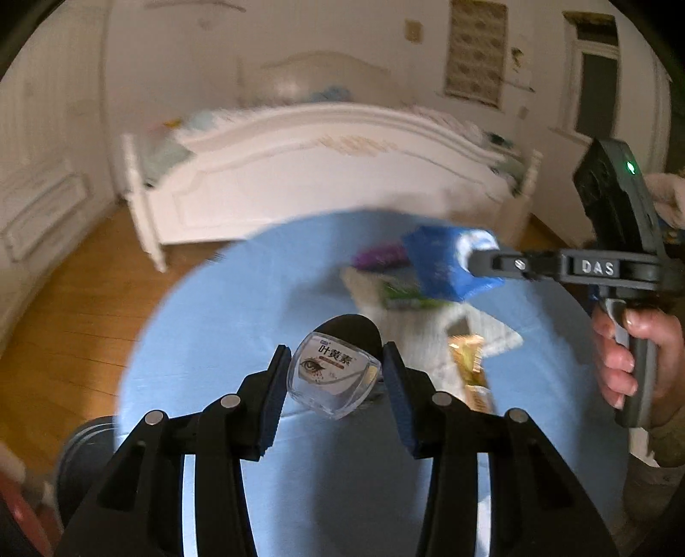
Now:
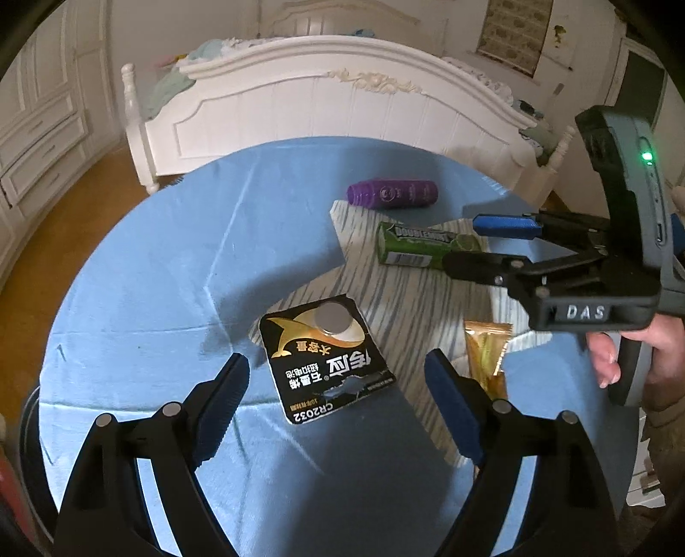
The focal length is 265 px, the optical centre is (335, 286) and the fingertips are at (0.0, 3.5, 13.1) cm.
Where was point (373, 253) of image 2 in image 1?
[378, 302]
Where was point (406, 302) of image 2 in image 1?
[404, 334]
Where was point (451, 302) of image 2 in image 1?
[437, 329]
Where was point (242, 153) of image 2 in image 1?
[268, 234]
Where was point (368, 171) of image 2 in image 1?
[366, 241]
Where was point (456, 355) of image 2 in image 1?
[442, 364]
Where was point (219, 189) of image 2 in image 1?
[253, 264]
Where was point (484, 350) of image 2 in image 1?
[467, 357]
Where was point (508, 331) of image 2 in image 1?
[481, 341]
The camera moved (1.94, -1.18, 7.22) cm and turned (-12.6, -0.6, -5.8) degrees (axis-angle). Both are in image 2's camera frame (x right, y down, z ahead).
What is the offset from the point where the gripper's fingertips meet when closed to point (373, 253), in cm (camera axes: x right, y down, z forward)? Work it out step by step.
Same point in image 1: (378, 302)
Lens distortion: small
With the camera's turn undone = (378, 302) rotated by (12.6, 0.6, 5.8) degrees = (382, 248)
Shift in x = 382 - 373 = 9 px, too small to triangulate
Depth ≈ 19.2 cm
Right of the camera = (x - centre x) * depth / focal length = (373 - 335) * 19.2 / 265 = 2.8 cm
Down from the camera = (y - centre y) * depth / focal length = (253 - 286) * 19.2 / 265 = -2.4 cm
From the fingertips = (right, down, depth) - fingertips = (2.8, -2.4, 19.2) - (0.0, 3.5, 13.1) = (2.8, -5.9, 6.1) cm
Would the fingertips close on that exact spot? no
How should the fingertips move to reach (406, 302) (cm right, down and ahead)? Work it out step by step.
Same point in image 1: (404, 334)
Lens distortion: too large to triangulate
Depth ≈ 17.0 cm
Right of the camera = (x - centre x) * depth / focal length = (406 - 335) * 17.0 / 265 = 4.6 cm
Down from the camera = (y - centre y) * depth / focal length = (302 - 286) * 17.0 / 265 = 1.0 cm
From the fingertips = (right, down, depth) - fingertips = (4.6, 1.0, 17.0) - (0.0, 3.5, 13.1) = (4.6, -2.5, 3.9) cm
Would the fingertips close on that exact spot? no
